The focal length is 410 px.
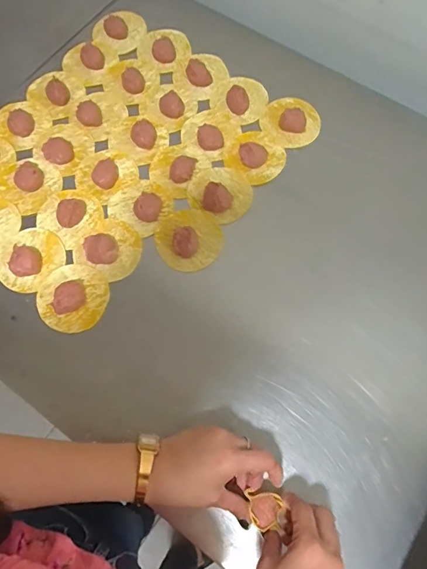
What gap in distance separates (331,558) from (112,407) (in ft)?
0.846

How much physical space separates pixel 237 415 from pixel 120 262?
232 mm

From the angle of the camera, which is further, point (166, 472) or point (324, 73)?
point (324, 73)

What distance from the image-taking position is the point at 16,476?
0.313m

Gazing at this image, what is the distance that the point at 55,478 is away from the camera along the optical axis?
1.070 feet

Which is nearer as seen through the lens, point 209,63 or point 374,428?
point 374,428

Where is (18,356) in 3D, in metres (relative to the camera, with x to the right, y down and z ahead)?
(-0.221, 0.081, 0.467)

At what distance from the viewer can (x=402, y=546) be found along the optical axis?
15.96 inches

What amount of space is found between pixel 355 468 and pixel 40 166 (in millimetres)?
535

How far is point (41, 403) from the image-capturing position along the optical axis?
0.456 meters

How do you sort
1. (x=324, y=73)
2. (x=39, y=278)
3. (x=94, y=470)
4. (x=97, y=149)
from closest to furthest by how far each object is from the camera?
(x=94, y=470)
(x=39, y=278)
(x=97, y=149)
(x=324, y=73)

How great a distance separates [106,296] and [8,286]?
121 millimetres

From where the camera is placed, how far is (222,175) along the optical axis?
550mm

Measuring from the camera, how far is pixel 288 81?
0.658 meters

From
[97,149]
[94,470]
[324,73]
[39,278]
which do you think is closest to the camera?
[94,470]

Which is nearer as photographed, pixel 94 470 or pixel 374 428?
pixel 94 470

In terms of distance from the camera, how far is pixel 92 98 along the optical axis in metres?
0.589

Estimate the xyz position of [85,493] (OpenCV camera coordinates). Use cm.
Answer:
(-10.5, 17.2, 33.7)

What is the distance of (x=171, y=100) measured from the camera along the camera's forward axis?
1.902 ft

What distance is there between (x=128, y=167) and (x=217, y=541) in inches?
17.93

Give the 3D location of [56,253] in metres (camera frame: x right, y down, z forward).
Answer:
(-0.198, -0.039, 0.518)

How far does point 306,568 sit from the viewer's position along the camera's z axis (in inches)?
12.55

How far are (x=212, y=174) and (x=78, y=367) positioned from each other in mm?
298
